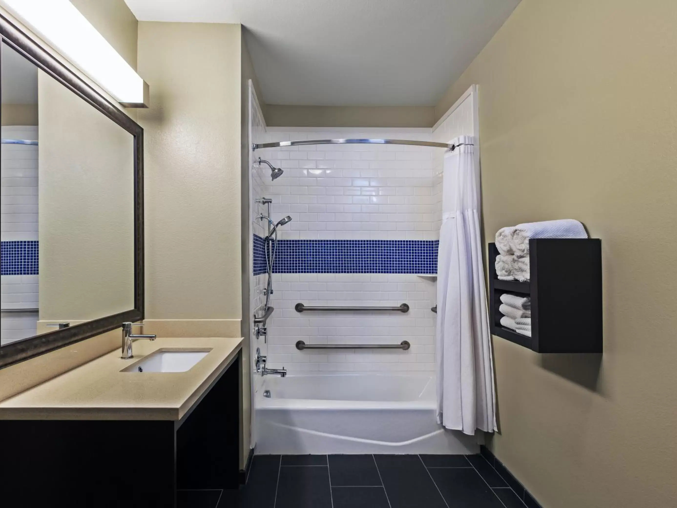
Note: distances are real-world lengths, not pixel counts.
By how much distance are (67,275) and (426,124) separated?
9.56 feet

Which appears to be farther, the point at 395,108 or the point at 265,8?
the point at 395,108

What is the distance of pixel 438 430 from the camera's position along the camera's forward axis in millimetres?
2581

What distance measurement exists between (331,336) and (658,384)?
2.46 metres

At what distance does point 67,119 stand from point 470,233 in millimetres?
2102

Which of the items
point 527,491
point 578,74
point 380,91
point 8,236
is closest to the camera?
point 8,236

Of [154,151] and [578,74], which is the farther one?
[154,151]

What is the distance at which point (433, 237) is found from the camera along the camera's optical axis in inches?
136

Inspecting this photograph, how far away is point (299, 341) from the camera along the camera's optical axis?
3396mm

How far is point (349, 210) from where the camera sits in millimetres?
3452

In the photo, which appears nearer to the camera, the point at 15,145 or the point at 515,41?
the point at 15,145

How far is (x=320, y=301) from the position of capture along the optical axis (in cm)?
345

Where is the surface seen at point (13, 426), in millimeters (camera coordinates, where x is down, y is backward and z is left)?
(518, -1221, 973)

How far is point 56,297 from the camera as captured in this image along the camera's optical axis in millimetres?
1489

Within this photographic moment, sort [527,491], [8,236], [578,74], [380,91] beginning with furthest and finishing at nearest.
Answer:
1. [380,91]
2. [527,491]
3. [578,74]
4. [8,236]

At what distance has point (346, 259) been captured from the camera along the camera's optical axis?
11.4 ft

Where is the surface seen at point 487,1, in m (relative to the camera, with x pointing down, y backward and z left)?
(-1.27, -2.02, -0.75)

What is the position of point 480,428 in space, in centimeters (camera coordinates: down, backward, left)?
(105, -242, -85)

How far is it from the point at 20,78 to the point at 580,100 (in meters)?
2.00

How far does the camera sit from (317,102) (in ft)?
11.1

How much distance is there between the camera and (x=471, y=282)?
2462 mm

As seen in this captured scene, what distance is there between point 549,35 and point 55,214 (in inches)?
85.0

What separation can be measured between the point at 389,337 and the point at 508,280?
71.8 inches
